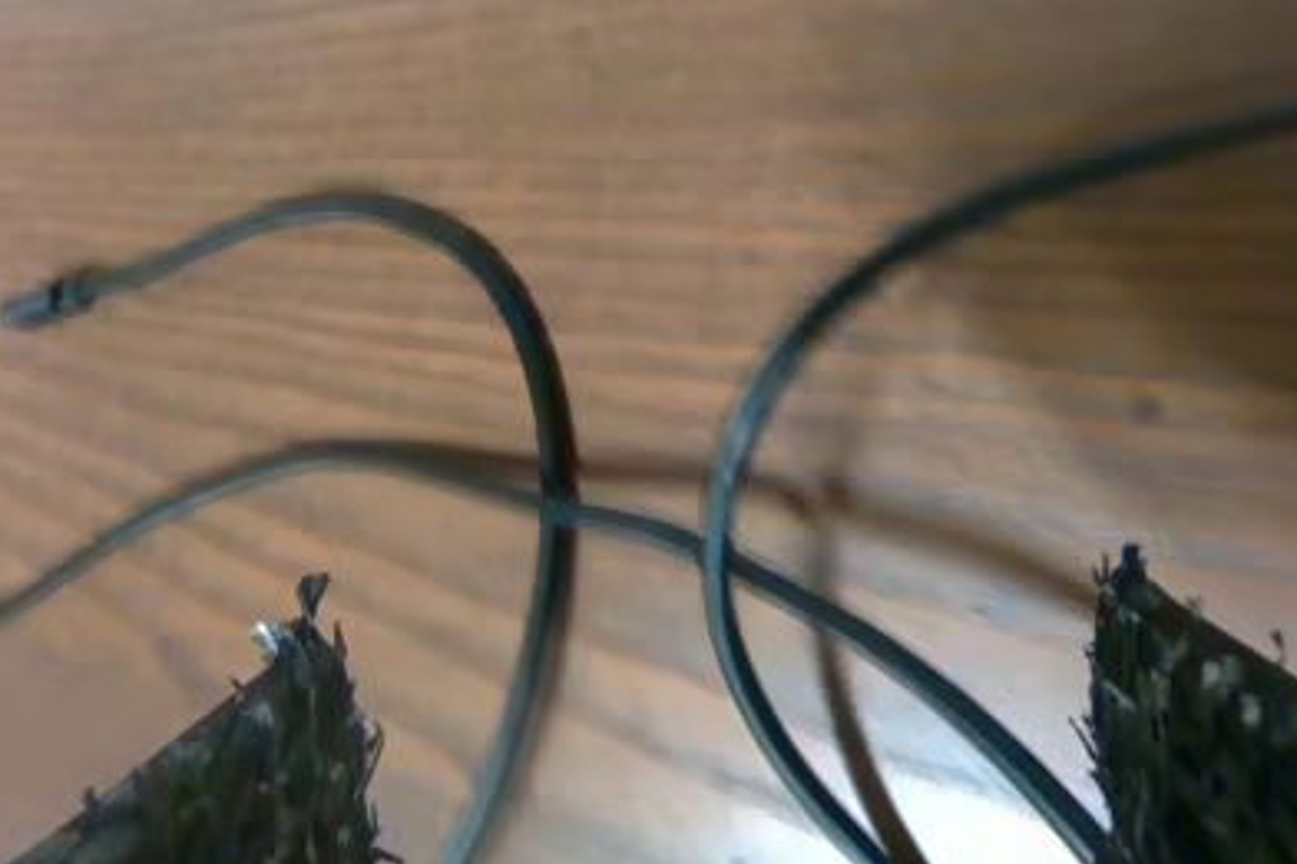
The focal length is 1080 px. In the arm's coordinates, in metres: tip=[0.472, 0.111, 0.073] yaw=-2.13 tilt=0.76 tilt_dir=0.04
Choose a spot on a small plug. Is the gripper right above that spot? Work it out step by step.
Small plug: at (47, 302)
Going straight down, the gripper lands at: (938, 636)
Gap right in the image ~ -0.237 m
Gap up in the image ~ 0.073 m
Image right, in the arm's axes = (cos(yaw), sin(yaw)) = (cos(-2.13), sin(-2.13)) = (-0.531, -0.848)
Image up, in the arm's axes = (-sin(yaw), cos(yaw)) = (0.848, -0.531)
Move = gap right * image right + gap up * image up = -0.237 * (-0.531, -0.848) + 0.073 * (0.848, -0.531) = (0.188, 0.162) m
Goal = tip + move = (0.472, 0.111) + (0.188, 0.162) = (0.660, 0.273) m
Length of the move = sqrt(0.188**2 + 0.162**2) = 0.248 m
Lined up (within 0.02 m)? 0.248 >= 0.02, so no
